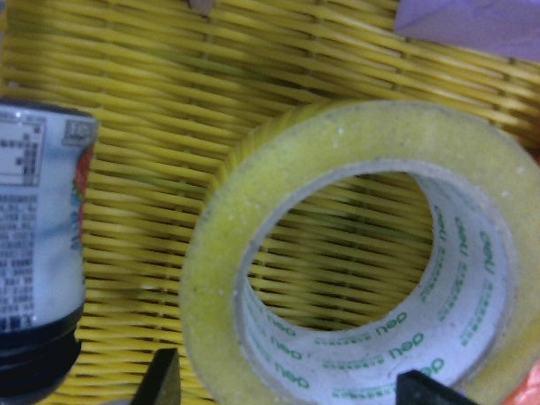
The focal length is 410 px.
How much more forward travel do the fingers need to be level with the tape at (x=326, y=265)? 1.5 cm from the fingertips.
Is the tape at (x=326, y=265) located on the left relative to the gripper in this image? no
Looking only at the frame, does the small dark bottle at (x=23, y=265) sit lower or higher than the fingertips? In the frame, the small dark bottle at (x=23, y=265) appears higher than the fingertips.
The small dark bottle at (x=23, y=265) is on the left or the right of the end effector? left
